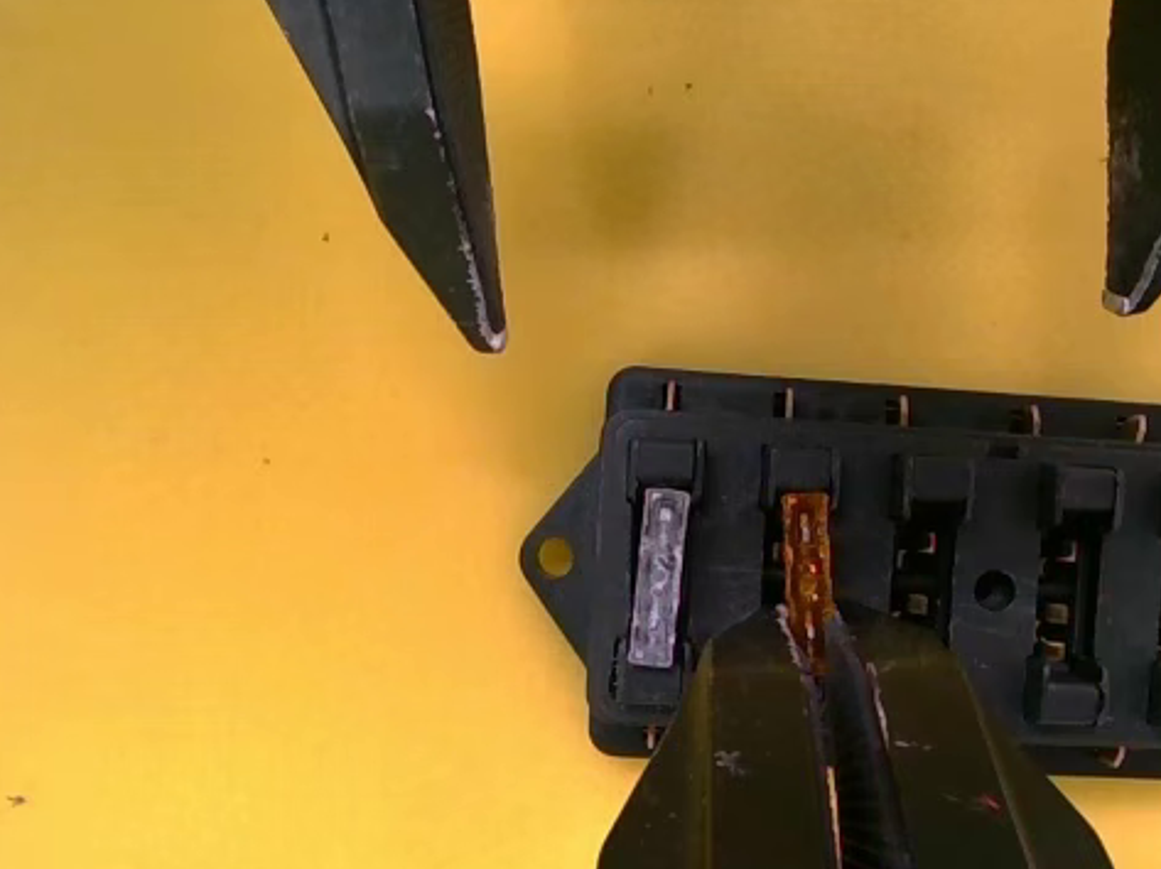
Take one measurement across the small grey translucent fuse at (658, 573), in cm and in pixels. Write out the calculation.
Real size ≈ 2.1 cm
Opposite edges: (649, 667), (667, 488)
Apparent size = sqrt((667 - 649)^2 + (667 - 488)^2) = 180 px
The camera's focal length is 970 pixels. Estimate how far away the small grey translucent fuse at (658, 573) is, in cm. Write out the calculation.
Distance from the camera = focal length * real size / apparent size = 970 * 2.1 / 180 = 11.3 cm
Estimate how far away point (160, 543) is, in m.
0.128
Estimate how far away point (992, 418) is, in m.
0.131
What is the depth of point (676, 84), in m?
0.131
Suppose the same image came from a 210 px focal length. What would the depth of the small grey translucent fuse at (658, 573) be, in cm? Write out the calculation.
Distance from the camera = focal length * real size / apparent size = 210 * 2.1 / 180 = 2.5 cm
